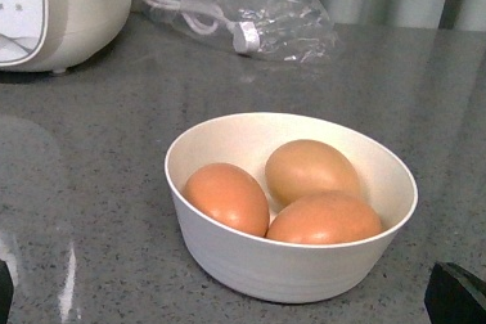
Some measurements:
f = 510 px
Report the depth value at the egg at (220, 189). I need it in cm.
The depth is 24.3 cm.
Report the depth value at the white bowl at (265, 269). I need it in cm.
The depth is 21.4 cm.
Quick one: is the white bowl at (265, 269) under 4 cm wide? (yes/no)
no
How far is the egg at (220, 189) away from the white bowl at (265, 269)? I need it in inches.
It's about 1.8 in.
